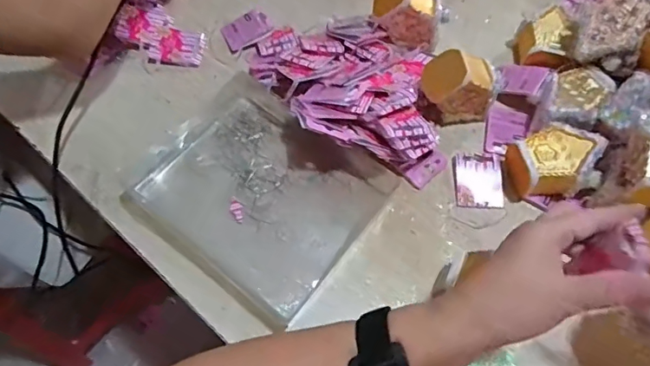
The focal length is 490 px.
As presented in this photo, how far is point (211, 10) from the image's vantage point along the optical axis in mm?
595

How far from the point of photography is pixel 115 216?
0.48 m

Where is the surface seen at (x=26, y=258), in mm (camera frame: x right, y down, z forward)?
(-420, 105, 688)

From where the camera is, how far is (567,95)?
1.636ft

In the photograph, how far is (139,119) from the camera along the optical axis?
0.54 m

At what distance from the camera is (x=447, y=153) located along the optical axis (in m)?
0.51

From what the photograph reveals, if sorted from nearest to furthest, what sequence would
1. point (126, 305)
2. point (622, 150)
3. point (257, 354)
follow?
point (257, 354) → point (622, 150) → point (126, 305)

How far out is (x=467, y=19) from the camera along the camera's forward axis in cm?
60.1

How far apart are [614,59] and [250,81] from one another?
1.239 ft

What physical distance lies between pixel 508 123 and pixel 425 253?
0.18m

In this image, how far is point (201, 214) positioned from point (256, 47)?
208 mm

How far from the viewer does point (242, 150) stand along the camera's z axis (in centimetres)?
51.8

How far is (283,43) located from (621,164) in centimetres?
36.5

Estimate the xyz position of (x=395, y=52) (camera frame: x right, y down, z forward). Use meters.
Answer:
(0.080, -0.148, 0.556)

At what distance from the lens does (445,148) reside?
1.692 ft

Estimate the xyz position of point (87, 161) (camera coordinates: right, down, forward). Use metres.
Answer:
(-0.251, -0.022, 0.517)

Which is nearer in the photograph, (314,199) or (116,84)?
(314,199)

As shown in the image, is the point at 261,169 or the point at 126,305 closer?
the point at 261,169

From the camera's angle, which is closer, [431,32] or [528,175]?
[528,175]

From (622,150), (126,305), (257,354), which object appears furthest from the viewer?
(126,305)

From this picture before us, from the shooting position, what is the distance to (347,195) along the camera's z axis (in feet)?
1.64

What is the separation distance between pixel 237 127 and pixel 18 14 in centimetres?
22.1

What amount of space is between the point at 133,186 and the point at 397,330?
0.32 meters
